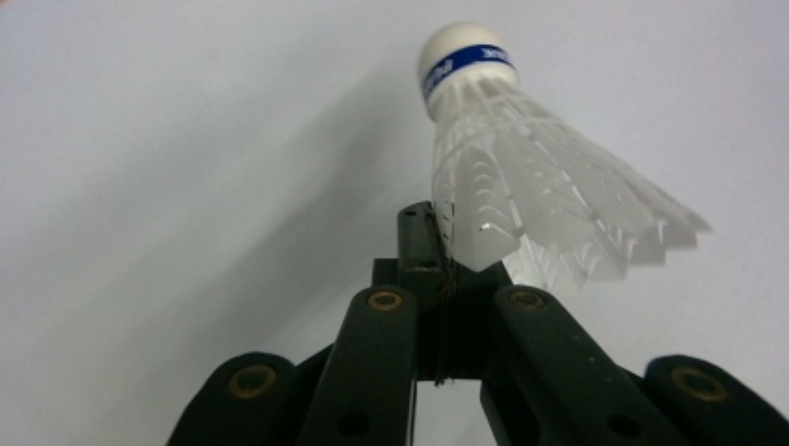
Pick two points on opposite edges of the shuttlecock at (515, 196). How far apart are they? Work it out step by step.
True size ≈ 4.1 cm
Endpoints: (458, 261), (574, 130)
Apparent size = √((574 - 458)² + (261 - 130)²) = 175 px
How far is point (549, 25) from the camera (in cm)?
18.3
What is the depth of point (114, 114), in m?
0.16
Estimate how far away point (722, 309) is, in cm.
17.2
